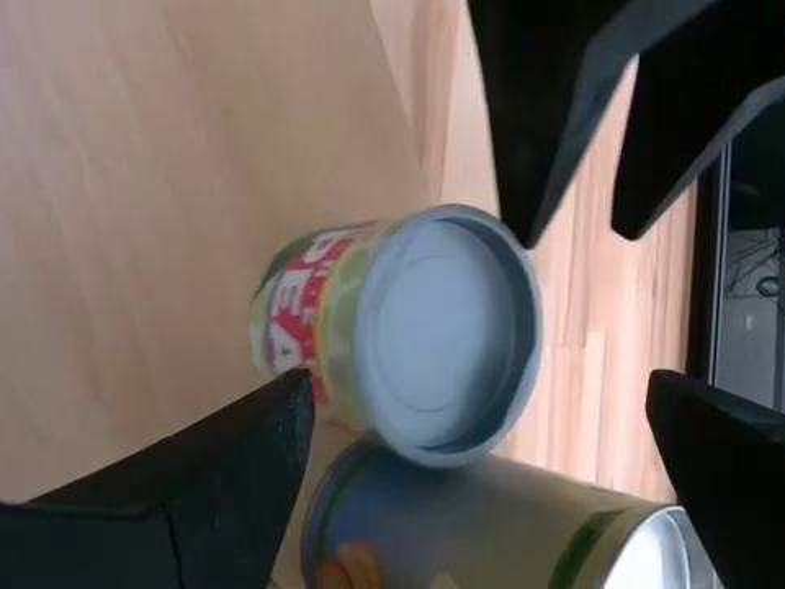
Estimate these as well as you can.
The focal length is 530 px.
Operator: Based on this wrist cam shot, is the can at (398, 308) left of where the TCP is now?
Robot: yes
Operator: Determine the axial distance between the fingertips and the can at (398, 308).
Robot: About 1.8 cm.
